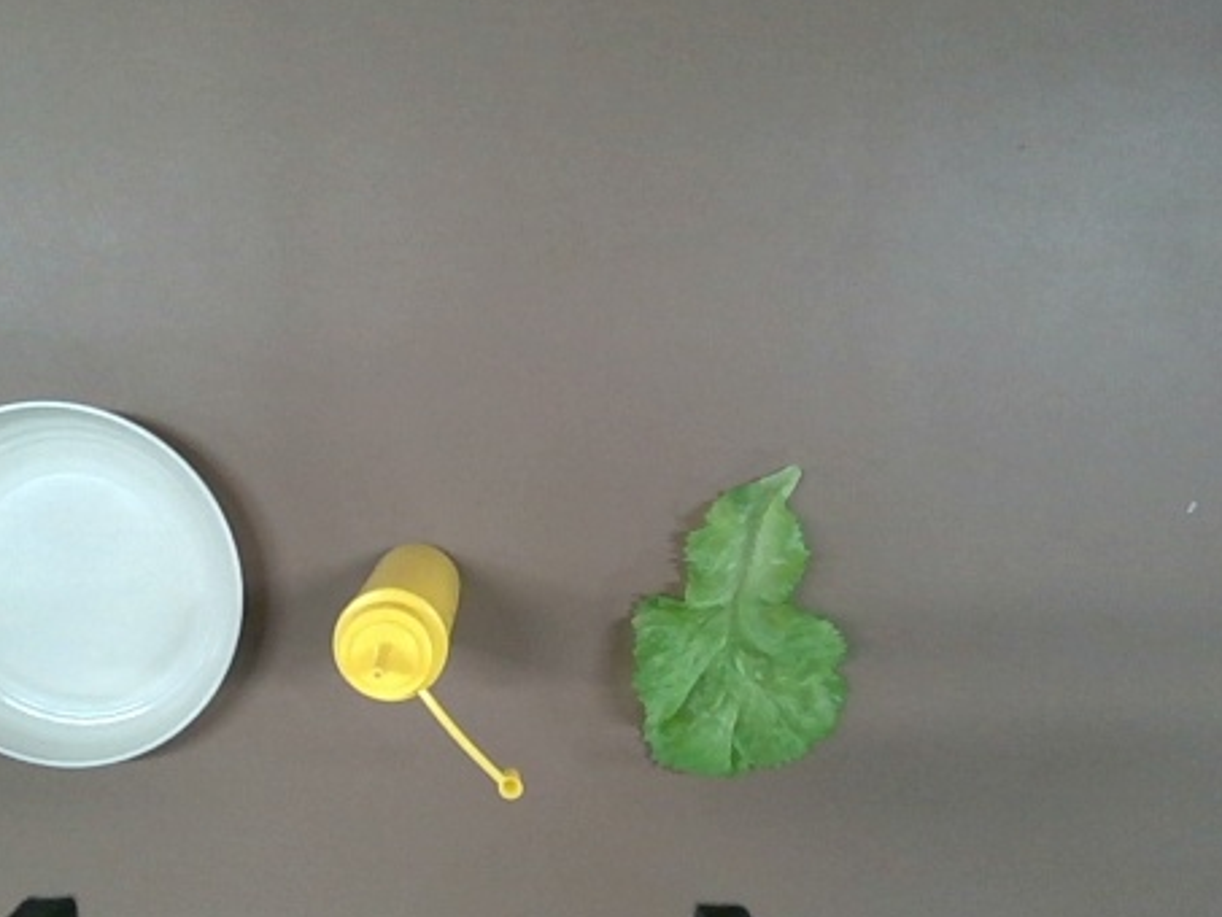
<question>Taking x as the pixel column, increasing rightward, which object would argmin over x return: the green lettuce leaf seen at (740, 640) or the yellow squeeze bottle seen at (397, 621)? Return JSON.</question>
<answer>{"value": "the yellow squeeze bottle"}</answer>
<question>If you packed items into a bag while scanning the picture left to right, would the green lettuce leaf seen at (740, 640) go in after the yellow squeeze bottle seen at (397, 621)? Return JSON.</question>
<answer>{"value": "yes"}</answer>
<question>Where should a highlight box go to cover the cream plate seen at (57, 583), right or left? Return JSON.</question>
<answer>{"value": "left"}</answer>
